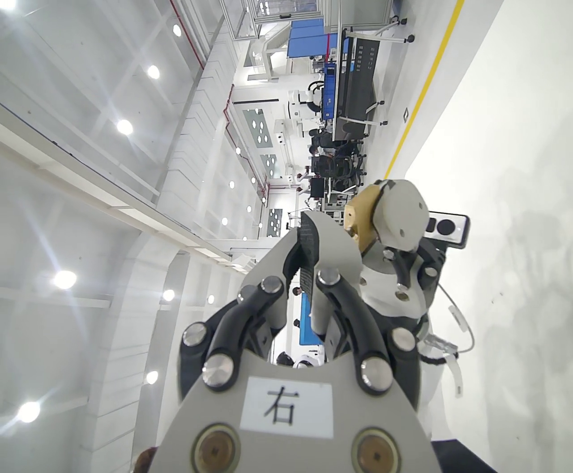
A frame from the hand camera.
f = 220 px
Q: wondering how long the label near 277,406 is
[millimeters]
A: The estimated length of the label near 277,406 is 24 mm.
